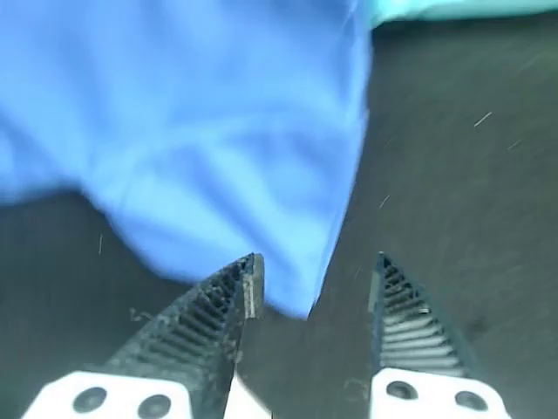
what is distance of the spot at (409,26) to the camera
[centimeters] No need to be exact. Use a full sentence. The camera is separated from the spot at (409,26) by 19 cm.
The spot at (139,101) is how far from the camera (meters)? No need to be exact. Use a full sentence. Relative to the camera, the spot at (139,101) sits at a depth of 0.20 m.
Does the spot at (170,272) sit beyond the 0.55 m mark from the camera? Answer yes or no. No.
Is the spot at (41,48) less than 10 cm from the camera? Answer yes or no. No.
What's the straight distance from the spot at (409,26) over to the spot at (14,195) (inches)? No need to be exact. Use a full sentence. The 3D distance between the spot at (409,26) and the spot at (14,195) comes to 9 in.
